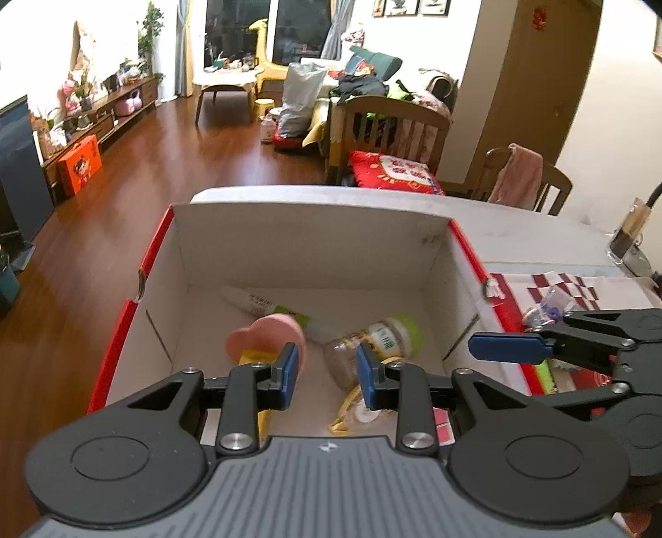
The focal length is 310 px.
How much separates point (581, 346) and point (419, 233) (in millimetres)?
201

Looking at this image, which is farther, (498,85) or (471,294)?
(498,85)

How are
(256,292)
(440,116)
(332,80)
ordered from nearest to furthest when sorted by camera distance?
(256,292) < (440,116) < (332,80)

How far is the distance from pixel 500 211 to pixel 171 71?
464.6 cm

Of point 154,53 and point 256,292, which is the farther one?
point 154,53

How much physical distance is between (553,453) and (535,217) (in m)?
0.72

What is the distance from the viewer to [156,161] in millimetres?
2126

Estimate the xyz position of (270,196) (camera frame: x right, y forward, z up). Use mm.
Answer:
(-92, 485, 128)

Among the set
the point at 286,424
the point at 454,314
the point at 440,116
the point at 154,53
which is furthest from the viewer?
the point at 154,53

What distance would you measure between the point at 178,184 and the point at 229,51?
3177 mm

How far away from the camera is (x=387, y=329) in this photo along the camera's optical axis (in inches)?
10.52

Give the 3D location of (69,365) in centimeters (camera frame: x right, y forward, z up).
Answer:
(-106.3, 90.8, -36.9)

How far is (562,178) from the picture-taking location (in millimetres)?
903

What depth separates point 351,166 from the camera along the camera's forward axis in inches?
46.93

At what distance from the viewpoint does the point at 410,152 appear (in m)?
1.62

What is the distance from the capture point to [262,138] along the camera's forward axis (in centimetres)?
247.5

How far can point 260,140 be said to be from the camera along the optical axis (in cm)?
252.6

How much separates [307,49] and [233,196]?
4.59 metres

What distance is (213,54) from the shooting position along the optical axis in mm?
3499

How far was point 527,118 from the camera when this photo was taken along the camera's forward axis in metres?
1.83

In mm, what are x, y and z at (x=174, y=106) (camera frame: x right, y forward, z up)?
(-1992, 3255, 2209)

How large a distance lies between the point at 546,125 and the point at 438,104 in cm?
115.5

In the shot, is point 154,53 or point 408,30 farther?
point 154,53
